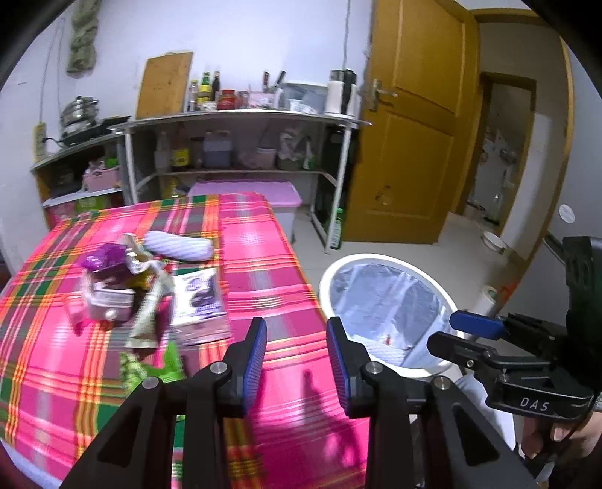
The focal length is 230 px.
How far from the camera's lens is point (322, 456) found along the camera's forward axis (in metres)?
0.128

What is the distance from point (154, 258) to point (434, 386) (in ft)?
1.175

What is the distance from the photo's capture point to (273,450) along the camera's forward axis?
0.129 metres

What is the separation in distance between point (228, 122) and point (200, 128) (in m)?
0.164

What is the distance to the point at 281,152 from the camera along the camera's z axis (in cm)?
117.8

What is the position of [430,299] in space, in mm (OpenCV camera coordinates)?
(246, 67, 376)

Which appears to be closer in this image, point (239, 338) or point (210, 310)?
point (210, 310)

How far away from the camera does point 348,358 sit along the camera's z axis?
0.086 m

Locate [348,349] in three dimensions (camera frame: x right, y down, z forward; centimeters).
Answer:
(2.1, 3.6, 9.2)

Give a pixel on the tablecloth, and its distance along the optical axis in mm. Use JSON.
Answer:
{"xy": [263, 263], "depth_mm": 317}

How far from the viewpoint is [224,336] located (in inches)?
8.13

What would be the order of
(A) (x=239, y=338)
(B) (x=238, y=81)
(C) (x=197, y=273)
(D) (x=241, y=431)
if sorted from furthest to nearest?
1. (B) (x=238, y=81)
2. (C) (x=197, y=273)
3. (A) (x=239, y=338)
4. (D) (x=241, y=431)

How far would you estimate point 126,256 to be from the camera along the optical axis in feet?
0.646

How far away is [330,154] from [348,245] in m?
0.562

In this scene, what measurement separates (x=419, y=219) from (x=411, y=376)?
1.444 metres

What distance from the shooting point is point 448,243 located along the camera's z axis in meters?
1.650

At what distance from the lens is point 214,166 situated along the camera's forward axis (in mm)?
1152

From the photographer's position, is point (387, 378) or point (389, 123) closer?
point (387, 378)
